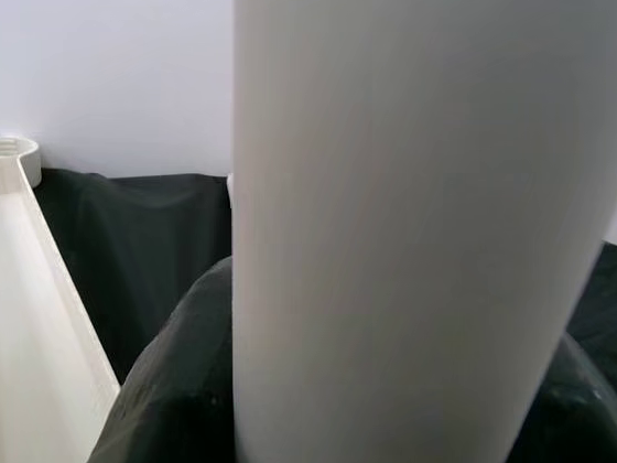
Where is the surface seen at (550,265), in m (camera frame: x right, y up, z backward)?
(0.030, -0.004, -0.057)

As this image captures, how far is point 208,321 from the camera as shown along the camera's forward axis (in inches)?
2.49

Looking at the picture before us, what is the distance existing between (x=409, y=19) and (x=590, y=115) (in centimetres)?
2.3

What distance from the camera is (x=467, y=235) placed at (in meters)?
0.054

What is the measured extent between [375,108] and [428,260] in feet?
0.064

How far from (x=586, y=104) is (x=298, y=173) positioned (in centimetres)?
3.3

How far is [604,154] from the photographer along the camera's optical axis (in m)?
0.052

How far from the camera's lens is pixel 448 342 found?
59 millimetres

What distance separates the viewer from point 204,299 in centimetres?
6.6

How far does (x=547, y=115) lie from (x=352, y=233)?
0.025 metres

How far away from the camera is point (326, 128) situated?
5.1 cm

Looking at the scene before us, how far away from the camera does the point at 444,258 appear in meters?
0.055

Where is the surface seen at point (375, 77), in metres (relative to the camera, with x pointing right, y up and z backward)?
(0.007, 0.017, -0.049)

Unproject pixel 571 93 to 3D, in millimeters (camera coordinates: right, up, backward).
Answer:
(28, 15, -48)

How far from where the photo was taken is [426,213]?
0.174 feet

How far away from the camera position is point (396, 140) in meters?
0.050
